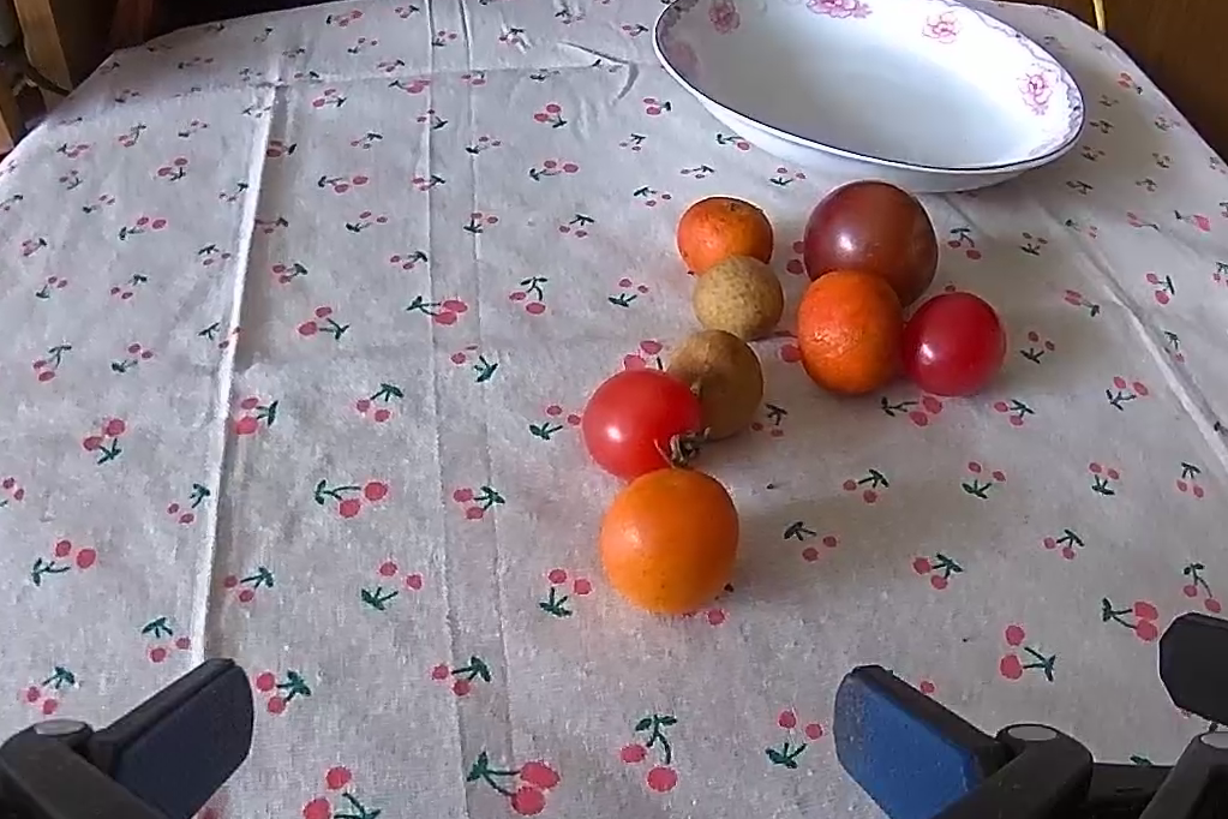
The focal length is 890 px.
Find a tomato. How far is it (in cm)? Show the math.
Position in the image: (641, 417)
Opposite edges: (583, 436), (700, 405)
Apparent size = sqrt((700 - 583)**2 + (436 - 405)**2) = 121 px
Physical size ~ 3.0 cm
Distance from the camera = focal length * physical size / apparent size = 890 * 3.0 / 121 = 22.1 cm
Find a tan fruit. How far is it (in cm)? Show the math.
Position in the image: (714, 363)
Opposite edges: (694, 334), (749, 426)
Apparent size = sqrt((749 - 694)**2 + (426 - 334)**2) = 107 px
Physical size ~ 2.8 cm
Distance from the camera = focal length * physical size / apparent size = 890 * 2.8 / 107 = 23.3 cm
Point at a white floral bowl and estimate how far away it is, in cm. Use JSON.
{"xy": [861, 76], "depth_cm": 36.1}
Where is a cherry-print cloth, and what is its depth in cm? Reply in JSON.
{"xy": [247, 363], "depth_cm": 25.8}
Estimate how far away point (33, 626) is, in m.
0.198
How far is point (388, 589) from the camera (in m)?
0.208
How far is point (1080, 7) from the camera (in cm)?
42.5
